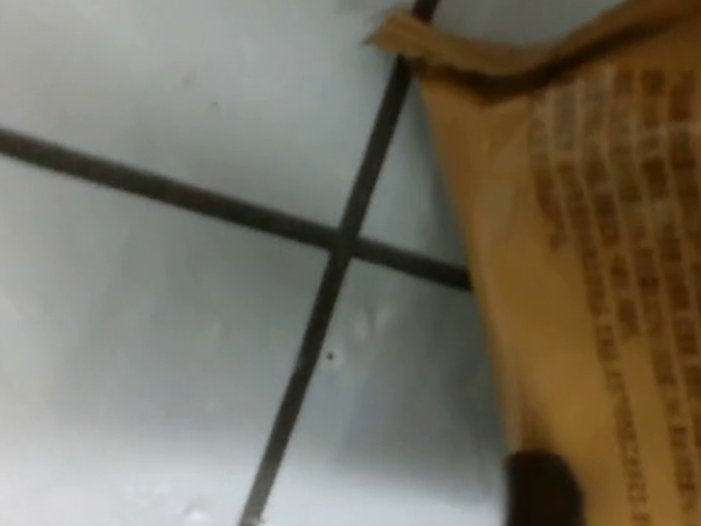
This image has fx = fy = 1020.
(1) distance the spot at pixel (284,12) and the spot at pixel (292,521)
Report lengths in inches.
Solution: About 2.4 inches apart.
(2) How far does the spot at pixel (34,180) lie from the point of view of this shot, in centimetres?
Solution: 10.6 centimetres from the camera.
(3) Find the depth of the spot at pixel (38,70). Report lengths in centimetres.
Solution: Maybe 10.4 centimetres.
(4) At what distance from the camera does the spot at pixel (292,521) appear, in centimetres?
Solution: 12.8 centimetres.
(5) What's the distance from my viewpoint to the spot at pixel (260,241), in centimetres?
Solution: That's 11.8 centimetres.
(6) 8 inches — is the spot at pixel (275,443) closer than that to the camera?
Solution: yes
